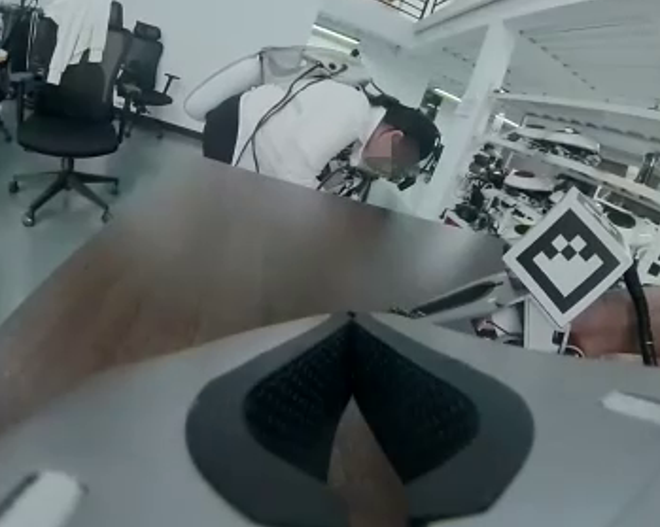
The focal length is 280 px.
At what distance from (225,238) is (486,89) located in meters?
2.938

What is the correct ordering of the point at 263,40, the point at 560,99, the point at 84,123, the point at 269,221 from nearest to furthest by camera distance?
the point at 269,221, the point at 84,123, the point at 560,99, the point at 263,40

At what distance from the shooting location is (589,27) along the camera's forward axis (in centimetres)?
145.7

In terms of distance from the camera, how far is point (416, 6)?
3.696 meters

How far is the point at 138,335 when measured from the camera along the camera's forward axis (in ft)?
0.620

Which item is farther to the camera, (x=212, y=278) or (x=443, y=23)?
(x=443, y=23)

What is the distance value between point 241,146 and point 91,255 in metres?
0.700

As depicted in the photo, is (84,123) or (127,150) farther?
(127,150)

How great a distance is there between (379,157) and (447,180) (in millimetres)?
2168

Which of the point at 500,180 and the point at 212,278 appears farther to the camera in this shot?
the point at 500,180

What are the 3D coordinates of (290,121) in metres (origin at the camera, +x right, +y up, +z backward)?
(-0.125, 0.413, -0.772)

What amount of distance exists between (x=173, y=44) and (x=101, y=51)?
1.829m

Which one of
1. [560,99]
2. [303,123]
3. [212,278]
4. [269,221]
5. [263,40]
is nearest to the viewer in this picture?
[212,278]

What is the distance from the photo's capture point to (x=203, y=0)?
82.49 inches

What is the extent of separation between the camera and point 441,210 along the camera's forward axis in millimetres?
2817

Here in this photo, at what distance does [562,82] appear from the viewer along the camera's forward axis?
2893mm

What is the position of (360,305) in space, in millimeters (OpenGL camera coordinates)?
(31, -44, -309)

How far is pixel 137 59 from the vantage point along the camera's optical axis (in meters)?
2.194

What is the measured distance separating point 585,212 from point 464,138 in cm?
282.4

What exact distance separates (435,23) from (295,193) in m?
4.400

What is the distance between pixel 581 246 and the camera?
0.158 metres

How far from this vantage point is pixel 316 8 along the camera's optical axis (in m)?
2.399

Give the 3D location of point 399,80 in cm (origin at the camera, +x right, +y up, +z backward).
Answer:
(143.7, 368.6, -489.0)
